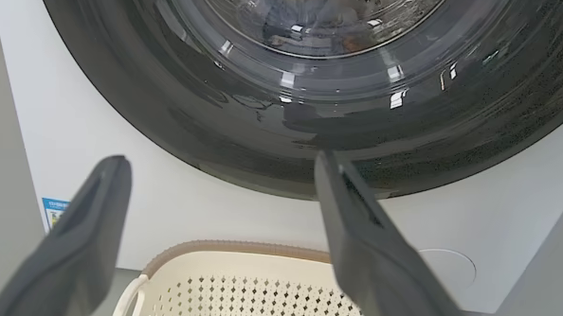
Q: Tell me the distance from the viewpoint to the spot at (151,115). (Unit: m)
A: Approximately 0.393 m.
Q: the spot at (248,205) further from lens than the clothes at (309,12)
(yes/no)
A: Yes
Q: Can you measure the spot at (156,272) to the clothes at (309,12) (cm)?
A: My estimate is 28.8 cm.
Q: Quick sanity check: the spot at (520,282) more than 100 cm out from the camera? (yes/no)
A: No
